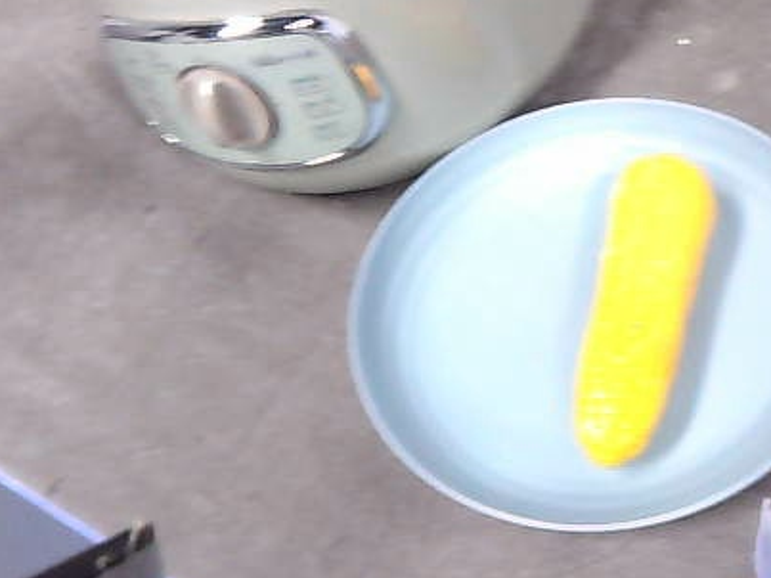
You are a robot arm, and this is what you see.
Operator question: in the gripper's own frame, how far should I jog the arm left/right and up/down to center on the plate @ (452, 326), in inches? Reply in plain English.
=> To center the plate @ (452, 326) on the tool axis, the gripper moves 0.2 in to the left and 1.6 in down.
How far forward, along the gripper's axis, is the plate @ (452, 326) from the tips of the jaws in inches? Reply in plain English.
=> That'd be 9.5 in.
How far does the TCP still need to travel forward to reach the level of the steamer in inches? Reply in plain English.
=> The steamer: 9.2 in.
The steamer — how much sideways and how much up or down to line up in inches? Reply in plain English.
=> Move 2.1 in to the left and 2.9 in up.
